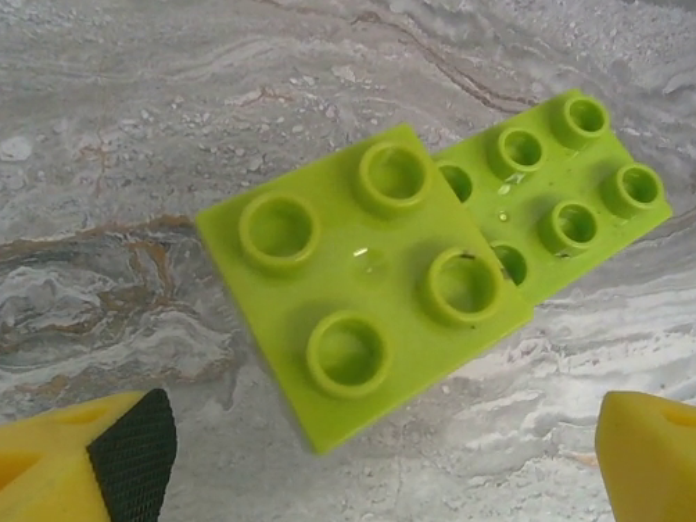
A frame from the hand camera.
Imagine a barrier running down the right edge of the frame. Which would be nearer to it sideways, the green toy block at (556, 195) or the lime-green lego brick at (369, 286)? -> The green toy block.
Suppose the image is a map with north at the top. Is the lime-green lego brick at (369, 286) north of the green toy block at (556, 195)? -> No.
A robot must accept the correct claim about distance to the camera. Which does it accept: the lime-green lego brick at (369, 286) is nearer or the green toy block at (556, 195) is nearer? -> The lime-green lego brick is nearer.
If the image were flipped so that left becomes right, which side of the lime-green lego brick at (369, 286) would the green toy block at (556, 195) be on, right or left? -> Left.
